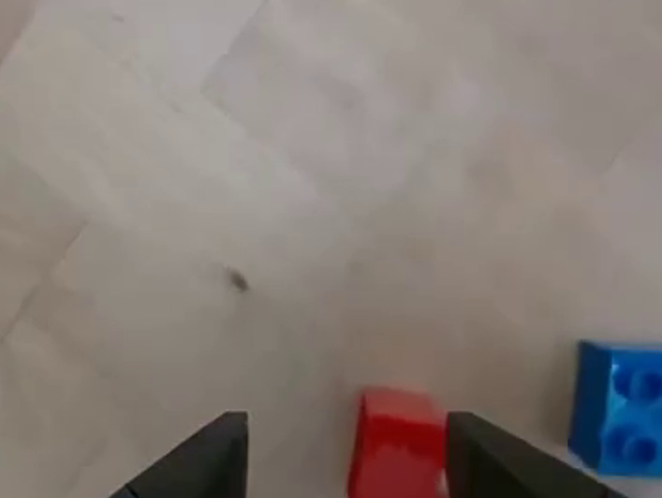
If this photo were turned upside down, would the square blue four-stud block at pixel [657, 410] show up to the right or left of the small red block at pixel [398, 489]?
left
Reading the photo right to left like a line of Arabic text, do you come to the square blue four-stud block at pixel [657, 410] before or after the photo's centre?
before
